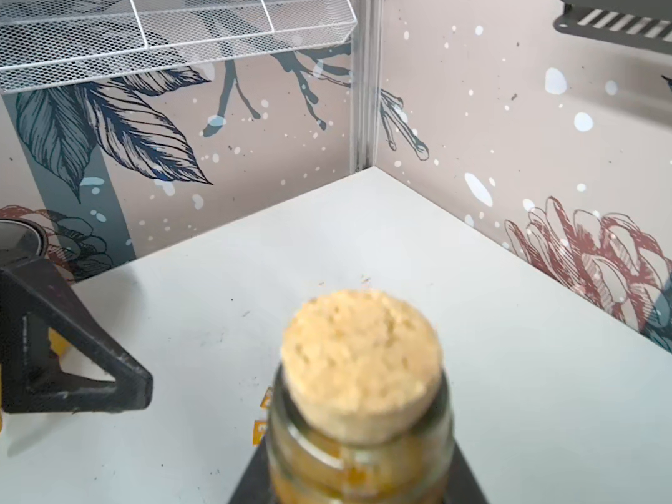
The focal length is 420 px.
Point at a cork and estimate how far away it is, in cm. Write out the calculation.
Pixel: (361, 366)
Opposite edges: (290, 395), (435, 331)
Span in pixels = √((435 − 290)² + (395 − 331)²) = 158 px
Real span ≈ 2.2 cm
Depth = focal length × real span ÷ span in pixels = 420 × 2.2 ÷ 158 = 5.8 cm
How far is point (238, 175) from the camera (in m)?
0.742
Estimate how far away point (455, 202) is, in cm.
74.9
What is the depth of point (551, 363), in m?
0.484
